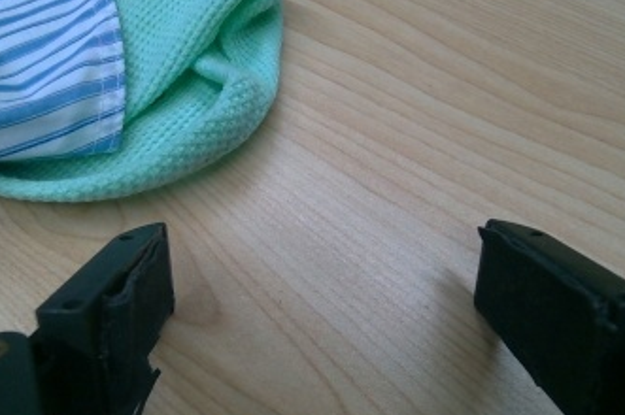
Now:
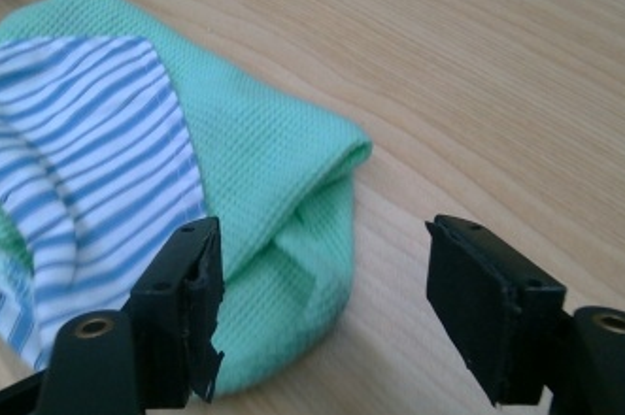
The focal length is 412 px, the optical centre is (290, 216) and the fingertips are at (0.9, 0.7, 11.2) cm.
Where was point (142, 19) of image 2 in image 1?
out of view
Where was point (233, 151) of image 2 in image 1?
out of view
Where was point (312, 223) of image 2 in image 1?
[235, 57]
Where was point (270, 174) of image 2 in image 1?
[185, 5]
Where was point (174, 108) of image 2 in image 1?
out of view
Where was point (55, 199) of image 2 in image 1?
out of view
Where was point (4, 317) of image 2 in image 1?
out of view
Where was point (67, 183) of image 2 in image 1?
out of view
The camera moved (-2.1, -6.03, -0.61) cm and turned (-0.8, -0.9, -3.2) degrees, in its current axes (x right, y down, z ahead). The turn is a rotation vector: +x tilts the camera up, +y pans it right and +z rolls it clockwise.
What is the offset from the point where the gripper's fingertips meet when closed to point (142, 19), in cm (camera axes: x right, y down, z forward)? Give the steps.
Match in image 1: out of view, so can't triangulate
Depth by eye ≈ 17.3 cm
Right of the camera = (x − centre x) × depth ÷ focal length = (142 − 290) × 17.3 ÷ 412 = -6.2 cm
Down from the camera = (y − centre y) × depth ÷ focal length = (19 − 216) × 17.3 ÷ 412 = -8.3 cm
From the fingertips = (right, down, depth) − fingertips = (-6.2, -8.3, 17.3) − (0.9, 0.7, 11.2) = (-7.1, -9.0, 6.1) cm
If I closed now, would that point be between the fingertips? no
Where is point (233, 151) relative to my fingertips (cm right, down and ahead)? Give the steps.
Match in image 1: out of view, so can't triangulate
Depth by eye ≈ 14.6 cm
Right of the camera = (x − centre x) × depth ÷ focal length = (233 − 290) × 14.6 ÷ 412 = -2.0 cm
Down from the camera = (y − centre y) × depth ÷ focal length = (151 − 216) × 14.6 ÷ 412 = -2.3 cm
From the fingertips = (right, down, depth) − fingertips = (-2.0, -2.3, 14.6) − (0.9, 0.7, 11.2) = (-2.9, -3.0, 3.4) cm
If I closed now, would that point be between the fingertips? no
